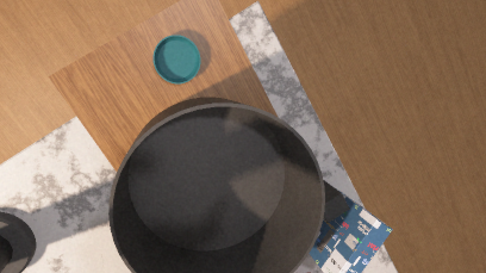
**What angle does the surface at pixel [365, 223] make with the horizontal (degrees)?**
89

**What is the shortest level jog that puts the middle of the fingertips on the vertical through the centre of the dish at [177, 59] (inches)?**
3

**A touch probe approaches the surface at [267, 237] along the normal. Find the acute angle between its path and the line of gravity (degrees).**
88

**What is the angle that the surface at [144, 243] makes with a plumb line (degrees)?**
3

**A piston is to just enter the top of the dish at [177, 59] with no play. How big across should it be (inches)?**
2

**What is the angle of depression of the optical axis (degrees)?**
74

